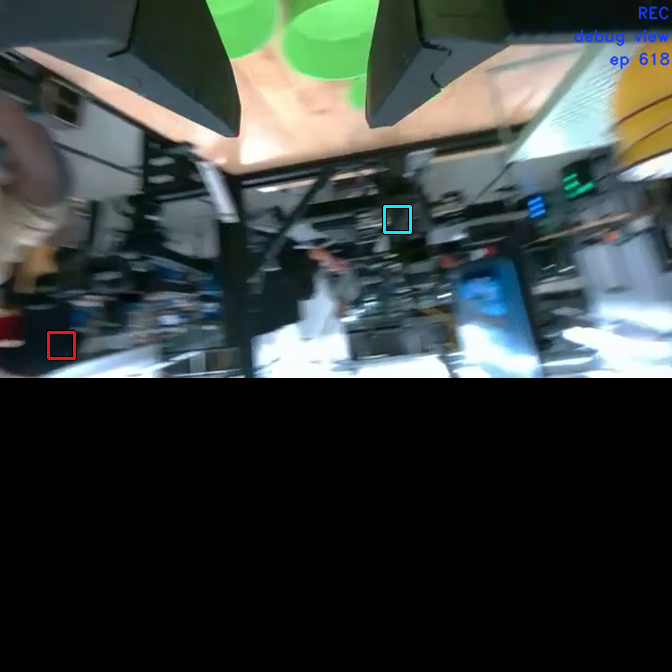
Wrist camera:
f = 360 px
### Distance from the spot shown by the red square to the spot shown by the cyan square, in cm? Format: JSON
{"result_cm": 293.0}

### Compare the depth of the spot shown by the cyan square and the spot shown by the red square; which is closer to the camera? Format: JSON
{"result": "spot shown by the cyan square"}

